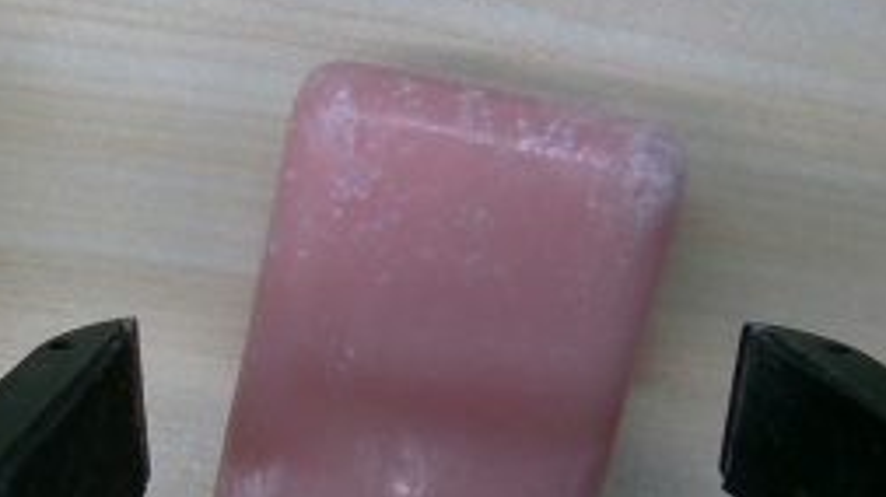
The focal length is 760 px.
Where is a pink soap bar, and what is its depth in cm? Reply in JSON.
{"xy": [478, 201], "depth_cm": 7.9}
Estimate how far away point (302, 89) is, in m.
0.083
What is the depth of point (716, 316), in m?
0.122
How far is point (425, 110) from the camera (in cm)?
7.9
